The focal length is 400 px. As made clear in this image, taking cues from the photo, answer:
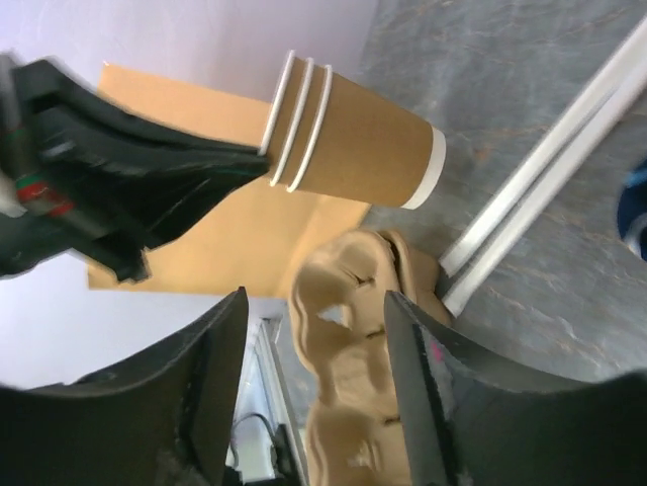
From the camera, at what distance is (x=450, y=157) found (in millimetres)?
317

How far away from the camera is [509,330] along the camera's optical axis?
0.819 ft

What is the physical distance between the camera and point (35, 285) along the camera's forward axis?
0.59 metres

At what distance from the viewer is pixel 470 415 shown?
2.80 inches

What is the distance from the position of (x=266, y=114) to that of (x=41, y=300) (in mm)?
479

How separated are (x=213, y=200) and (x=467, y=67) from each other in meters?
0.22

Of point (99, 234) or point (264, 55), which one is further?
point (264, 55)

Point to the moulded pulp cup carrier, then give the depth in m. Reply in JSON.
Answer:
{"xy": [349, 324], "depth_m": 0.336}

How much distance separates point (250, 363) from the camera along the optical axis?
2.602ft

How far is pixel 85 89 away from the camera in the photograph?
0.17 meters

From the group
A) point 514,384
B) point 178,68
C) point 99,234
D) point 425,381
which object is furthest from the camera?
point 178,68

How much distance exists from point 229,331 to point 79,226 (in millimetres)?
94

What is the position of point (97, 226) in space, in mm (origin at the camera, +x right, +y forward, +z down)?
(-99, 174, -8)

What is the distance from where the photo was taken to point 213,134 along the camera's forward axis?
1.159ft

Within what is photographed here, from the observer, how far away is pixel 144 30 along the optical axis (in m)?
0.47

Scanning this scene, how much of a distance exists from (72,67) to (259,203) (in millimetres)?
300

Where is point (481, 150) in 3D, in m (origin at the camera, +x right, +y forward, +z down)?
(0.117, 0.287, -0.068)

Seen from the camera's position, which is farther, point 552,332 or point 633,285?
point 552,332
